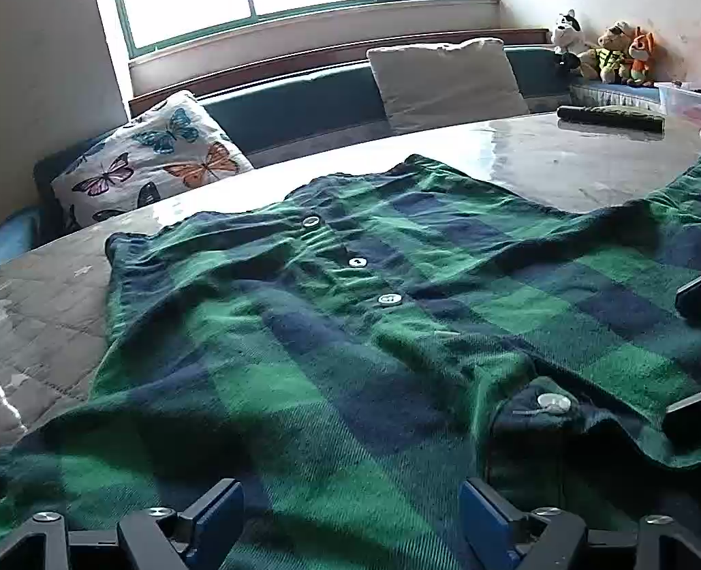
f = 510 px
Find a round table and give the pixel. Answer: (x=28, y=324)
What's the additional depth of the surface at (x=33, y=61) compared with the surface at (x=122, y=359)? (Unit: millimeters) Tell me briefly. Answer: Roughly 1370 mm.
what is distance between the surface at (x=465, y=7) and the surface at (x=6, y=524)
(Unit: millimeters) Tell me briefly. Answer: Best guess: 3135 mm.
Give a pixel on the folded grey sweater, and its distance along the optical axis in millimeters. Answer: I can't tell, because I don't see any folded grey sweater.
